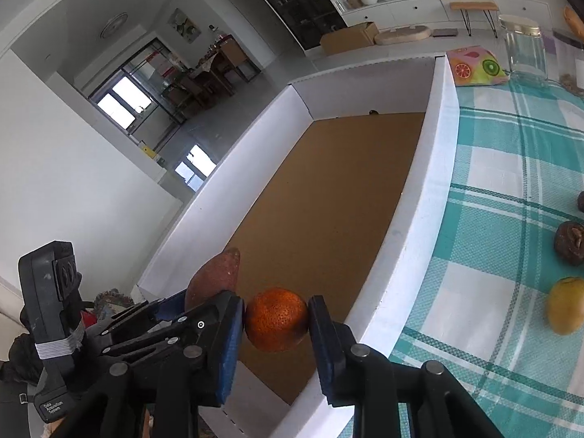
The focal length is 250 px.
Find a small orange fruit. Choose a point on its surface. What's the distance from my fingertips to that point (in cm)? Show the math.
Where the fingertips would meet: pixel (276, 308), depth ≈ 12.9 cm
Small orange fruit: pixel (276, 320), depth ≈ 11.0 cm
Ahead = object depth - fingertip depth = 11.0 - 12.9 = -1.9 cm
Right of the fingertips ≈ 0.0 cm
Down from the fingertips ≈ 0.0 cm
Straight-line distance = sqrt(ahead^2 + right^2 + down^2) = sqrt((-1.9)^2 + 0.0^2 + 0.0^2) = 1.9 cm
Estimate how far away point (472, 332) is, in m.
0.152
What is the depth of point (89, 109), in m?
2.023
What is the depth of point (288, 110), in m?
0.410
